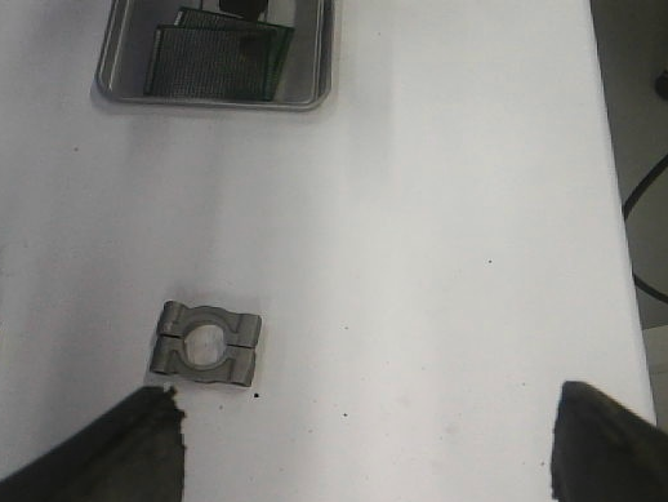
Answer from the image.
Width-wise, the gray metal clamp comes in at 0.05 m.
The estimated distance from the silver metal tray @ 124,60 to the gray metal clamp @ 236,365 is 0.22 m.
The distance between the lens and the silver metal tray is 0.41 m.
